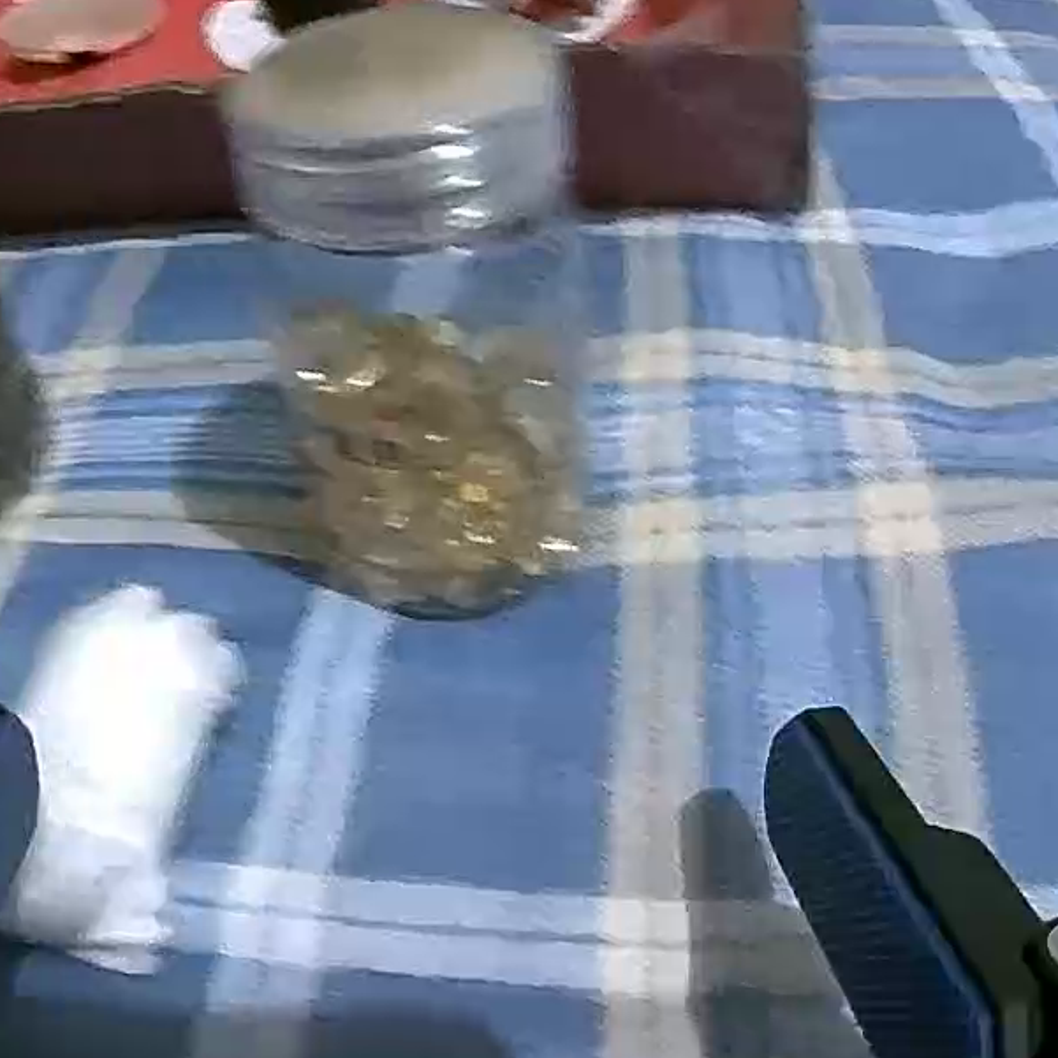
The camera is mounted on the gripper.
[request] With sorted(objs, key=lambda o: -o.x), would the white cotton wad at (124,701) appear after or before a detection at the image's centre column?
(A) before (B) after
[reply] B
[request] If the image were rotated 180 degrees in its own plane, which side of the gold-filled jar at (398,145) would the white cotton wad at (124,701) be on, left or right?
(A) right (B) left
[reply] A
